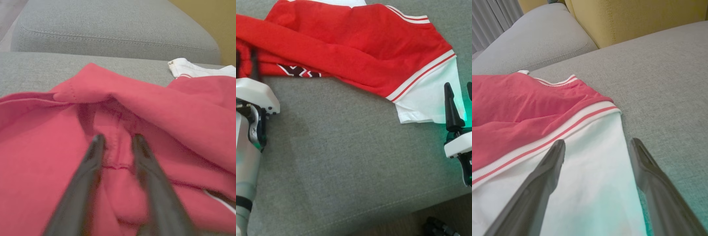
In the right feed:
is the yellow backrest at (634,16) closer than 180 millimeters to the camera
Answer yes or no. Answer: no
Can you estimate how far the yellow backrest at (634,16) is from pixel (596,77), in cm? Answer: 30.6
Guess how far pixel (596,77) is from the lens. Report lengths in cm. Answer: 22.7
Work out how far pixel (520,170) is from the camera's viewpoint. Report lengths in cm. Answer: 13.0
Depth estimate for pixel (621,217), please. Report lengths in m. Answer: 0.092
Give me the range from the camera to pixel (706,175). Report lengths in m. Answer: 0.101
